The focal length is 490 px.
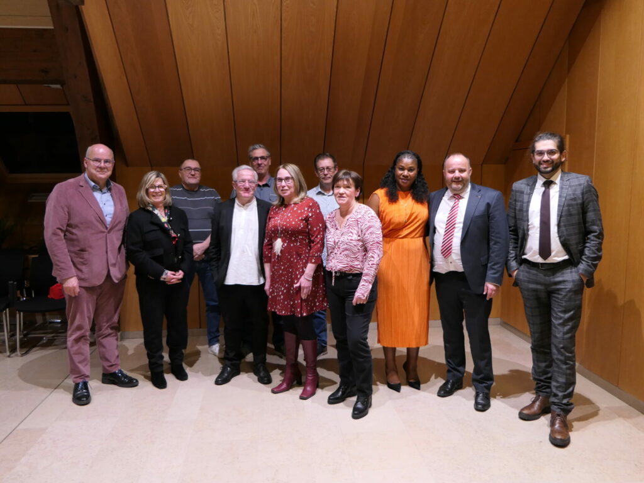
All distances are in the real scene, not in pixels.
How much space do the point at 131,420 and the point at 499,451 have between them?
202 cm

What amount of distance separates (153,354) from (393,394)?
1607 millimetres

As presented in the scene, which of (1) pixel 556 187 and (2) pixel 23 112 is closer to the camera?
(1) pixel 556 187

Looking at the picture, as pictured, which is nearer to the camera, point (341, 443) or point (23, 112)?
point (341, 443)

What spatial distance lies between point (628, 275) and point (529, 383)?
3.08ft

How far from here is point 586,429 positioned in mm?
2666

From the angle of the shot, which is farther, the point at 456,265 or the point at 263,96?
the point at 263,96

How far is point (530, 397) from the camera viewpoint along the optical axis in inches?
121

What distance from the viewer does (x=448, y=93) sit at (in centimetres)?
392

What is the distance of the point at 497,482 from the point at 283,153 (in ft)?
10.1

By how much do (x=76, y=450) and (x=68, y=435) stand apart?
0.21m

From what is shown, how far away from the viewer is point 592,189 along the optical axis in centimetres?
258

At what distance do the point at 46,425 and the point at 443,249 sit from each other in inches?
98.6

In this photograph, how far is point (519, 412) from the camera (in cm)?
282

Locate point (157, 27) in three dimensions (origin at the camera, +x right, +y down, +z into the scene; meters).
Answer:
(-1.14, -1.48, 3.39)

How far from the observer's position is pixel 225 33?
3449 mm

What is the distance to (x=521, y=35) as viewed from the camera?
11.7 feet

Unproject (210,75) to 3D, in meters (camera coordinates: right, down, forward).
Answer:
(-0.84, -1.25, 3.69)

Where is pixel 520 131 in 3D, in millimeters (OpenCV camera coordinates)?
(1748, -967, 4320)

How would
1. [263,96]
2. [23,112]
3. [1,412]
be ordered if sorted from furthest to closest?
1. [23,112]
2. [263,96]
3. [1,412]

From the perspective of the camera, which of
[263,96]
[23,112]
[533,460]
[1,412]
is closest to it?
[533,460]

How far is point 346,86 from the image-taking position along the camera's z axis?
3846 mm

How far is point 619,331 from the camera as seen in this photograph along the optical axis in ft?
10.0
